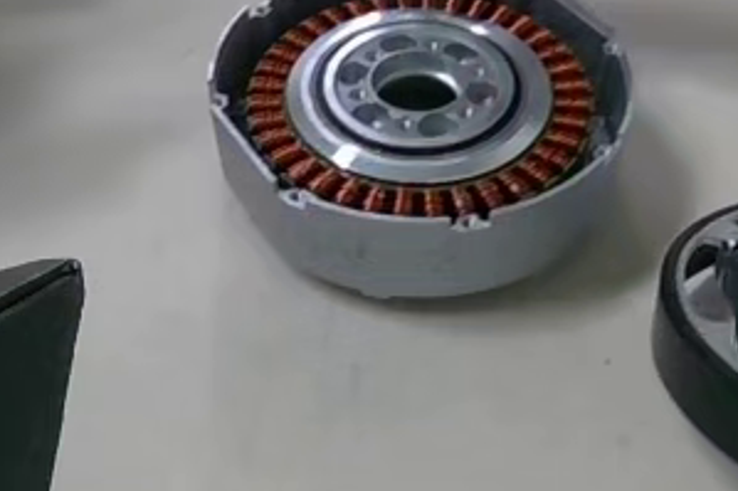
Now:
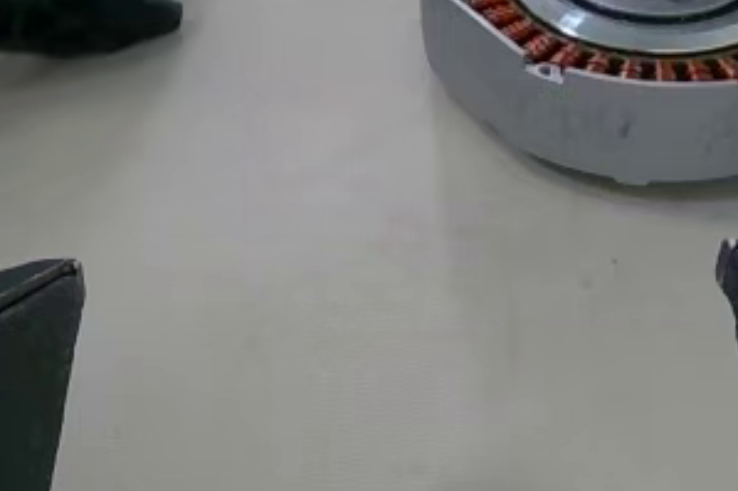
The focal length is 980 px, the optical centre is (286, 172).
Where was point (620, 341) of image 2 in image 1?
[342, 442]
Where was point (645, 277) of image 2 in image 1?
[376, 383]
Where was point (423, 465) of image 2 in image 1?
out of view
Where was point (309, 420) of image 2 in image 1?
out of view
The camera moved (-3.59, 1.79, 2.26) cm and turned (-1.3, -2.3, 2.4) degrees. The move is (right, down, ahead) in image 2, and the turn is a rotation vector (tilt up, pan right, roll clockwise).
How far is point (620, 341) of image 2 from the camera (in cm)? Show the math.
Match in image 1: (342, 442)
Lens distortion: small
Without the rotation = (342, 442) rotated by (1.3, 2.3, -2.4) degrees = (392, 416)
Shift in x = 392 − 620 = -228 px
Pixels from centre = 392 − 286 = 106 px
Depth = (focal length × move right − pixels from centre × move ahead) / shift = (980 × (-3.59) − 106 × 2.26) / (-228) = (-3518.2 − 239.56) / (-228) = -3757.76 / (-228) = 16.5 cm
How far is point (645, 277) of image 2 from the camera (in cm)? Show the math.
Match in image 1: (376, 383)
Lens distortion: small
Without the rotation = (376, 383) rotated by (1.3, 2.3, -2.4) degrees = (424, 356)
Shift in x = 424 − 645 = -221 px
Pixels from centre = 424 − 286 = 138 px
Depth = (focal length × move right − pixels from centre × move ahead) / shift = (980 × (-3.59) − 138 × 2.26) / (-221) = (-3518.2 − 311.88) / (-221) = -3830.08 / (-221) = 17.3 cm
